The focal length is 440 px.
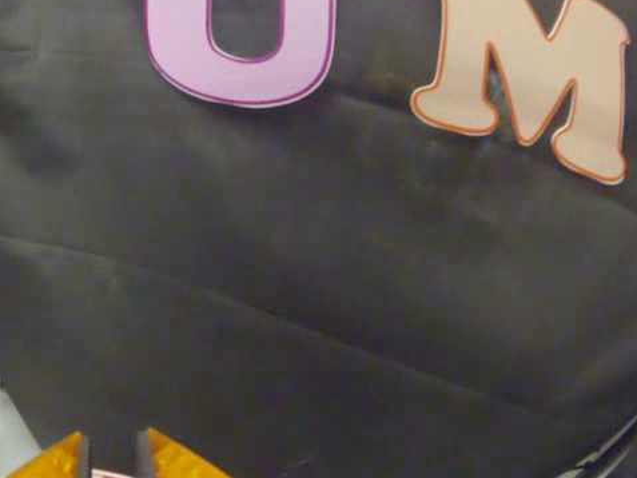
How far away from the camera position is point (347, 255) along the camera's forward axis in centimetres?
57.2

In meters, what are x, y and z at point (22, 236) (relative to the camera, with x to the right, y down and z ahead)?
(-0.461, -0.009, 0.549)

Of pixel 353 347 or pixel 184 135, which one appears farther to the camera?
pixel 353 347

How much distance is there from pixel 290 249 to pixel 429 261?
0.636 feet

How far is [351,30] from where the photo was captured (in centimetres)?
48.0

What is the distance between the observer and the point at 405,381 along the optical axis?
62.8 cm

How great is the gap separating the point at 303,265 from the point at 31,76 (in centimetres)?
50.0

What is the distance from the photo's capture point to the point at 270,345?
61.0 cm

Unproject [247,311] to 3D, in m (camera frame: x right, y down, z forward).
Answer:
(-0.099, 0.117, 0.594)

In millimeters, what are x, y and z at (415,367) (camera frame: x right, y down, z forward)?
(166, 208, 621)

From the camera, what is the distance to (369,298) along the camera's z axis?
590mm

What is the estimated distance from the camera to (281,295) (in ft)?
1.929

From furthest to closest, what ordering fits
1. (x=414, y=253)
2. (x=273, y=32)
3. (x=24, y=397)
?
(x=24, y=397)
(x=414, y=253)
(x=273, y=32)

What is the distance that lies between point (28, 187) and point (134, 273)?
22.8 centimetres

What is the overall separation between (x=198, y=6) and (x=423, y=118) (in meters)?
0.323

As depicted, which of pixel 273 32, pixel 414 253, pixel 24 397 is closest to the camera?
pixel 273 32

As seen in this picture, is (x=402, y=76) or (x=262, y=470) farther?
(x=262, y=470)

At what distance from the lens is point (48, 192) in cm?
53.3

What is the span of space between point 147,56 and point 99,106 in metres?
0.106

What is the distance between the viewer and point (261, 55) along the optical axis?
493 mm

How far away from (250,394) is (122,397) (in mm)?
238

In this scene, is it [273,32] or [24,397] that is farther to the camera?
[24,397]

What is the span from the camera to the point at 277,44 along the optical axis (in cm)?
48.9
